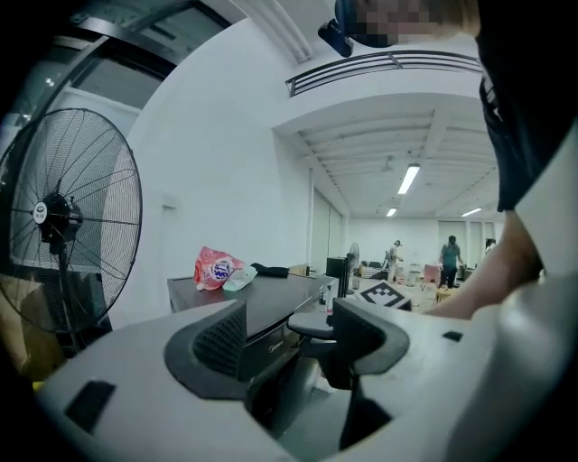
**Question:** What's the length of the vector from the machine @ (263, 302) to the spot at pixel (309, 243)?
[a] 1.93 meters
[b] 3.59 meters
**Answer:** [a]

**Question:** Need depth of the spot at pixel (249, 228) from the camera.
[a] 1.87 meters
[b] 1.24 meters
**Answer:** [b]

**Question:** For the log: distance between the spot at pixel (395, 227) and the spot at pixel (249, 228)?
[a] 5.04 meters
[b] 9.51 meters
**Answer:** [a]

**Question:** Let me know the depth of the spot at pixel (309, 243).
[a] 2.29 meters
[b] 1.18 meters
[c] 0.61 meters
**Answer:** [a]

